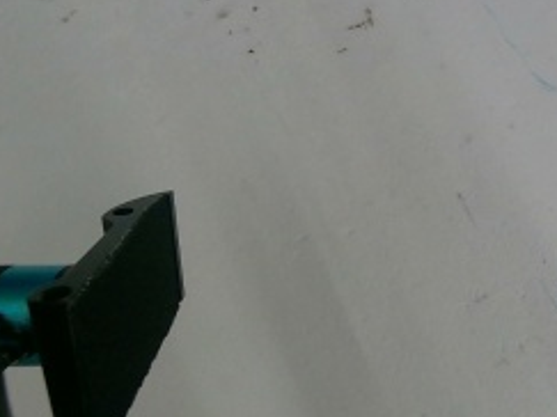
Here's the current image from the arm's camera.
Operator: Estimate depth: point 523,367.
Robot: Maybe 0.204 metres.
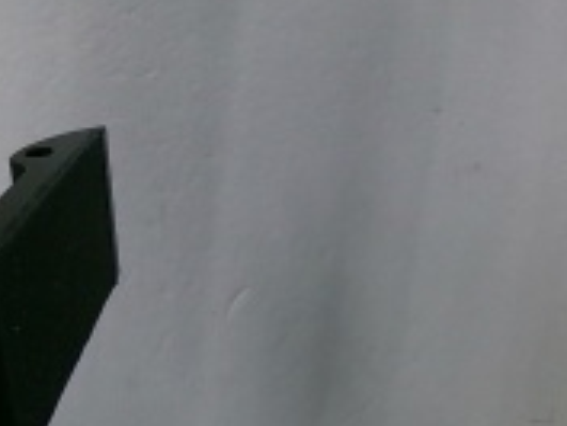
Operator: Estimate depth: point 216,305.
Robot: Maybe 0.218 metres.
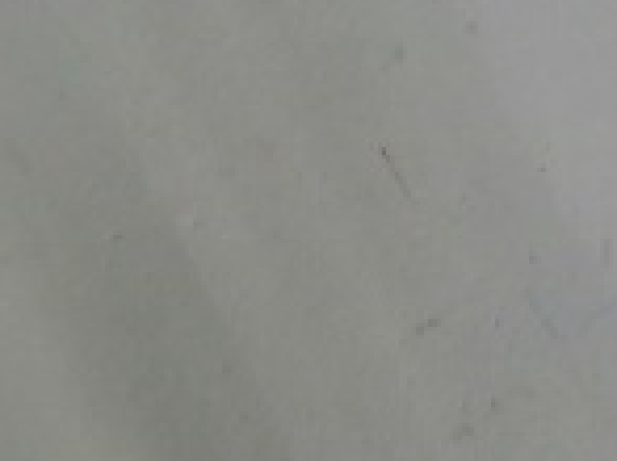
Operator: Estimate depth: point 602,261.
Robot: Maybe 0.247 metres.
